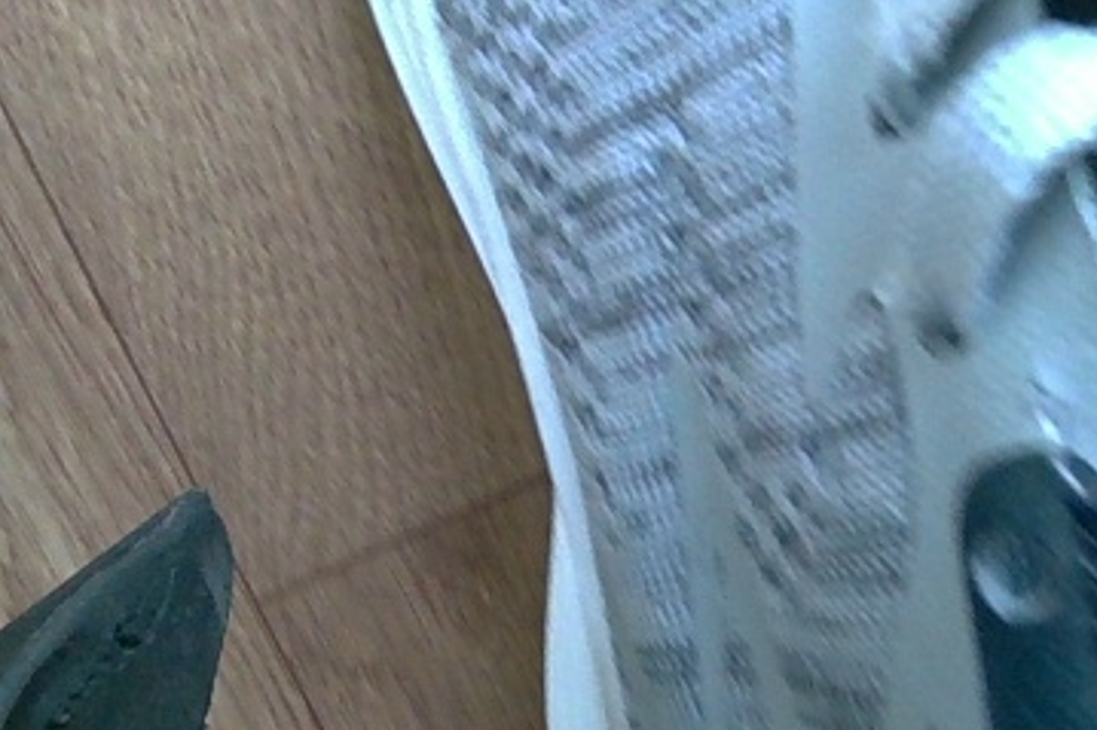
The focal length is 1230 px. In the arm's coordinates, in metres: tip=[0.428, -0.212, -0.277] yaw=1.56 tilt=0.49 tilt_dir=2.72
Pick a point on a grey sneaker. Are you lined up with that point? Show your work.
Grey sneaker: pixel (637, 233)
Where the gripper would land: (712, 534)
Gap right in the image: about -0.007 m
Gap up in the image: about 0.025 m
Image right, in the arm's axes = (cos(yaw), sin(yaw)) = (cos(1.56), sin(1.56)) = (0.011, 1.000)
Image up, in the arm's axes = (-sin(yaw), cos(yaw)) = (-1.000, 0.011)
Move = gap right * image right + gap up * image up = -0.007 * (0.011, 1.000) + 0.025 * (-1.000, 0.011) = (-0.025, -0.007) m
Goal = tip + move = (0.428, -0.212) + (-0.025, -0.007) = (0.403, -0.219) m
Distance to move = sqrt((-0.025)^2 + (-0.007)^2) = 0.026 m
Lined up (within 0.02 m)? 0.026 >= 0.02, so no
